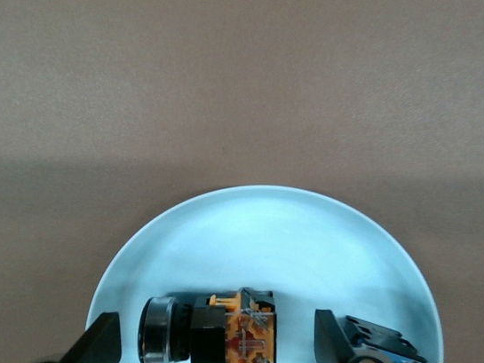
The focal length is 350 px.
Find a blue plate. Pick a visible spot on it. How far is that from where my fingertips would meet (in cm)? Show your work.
Where the fingertips would meet: pixel (219, 319), depth: about 16.4 cm
Blue plate: pixel (296, 243), depth: about 18.6 cm
Ahead = object depth - fingertip depth = 18.6 - 16.4 = 2.2 cm
Right of the fingertips: about 4.0 cm
Down from the fingertips: about -3.3 cm
Distance = sqrt(ahead^2 + right^2 + down^2) = sqrt(2.2^2 + 4.0^2 + (-3.3)^2) = 5.6 cm
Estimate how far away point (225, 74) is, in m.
0.18
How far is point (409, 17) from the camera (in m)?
0.17
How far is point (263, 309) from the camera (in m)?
0.17
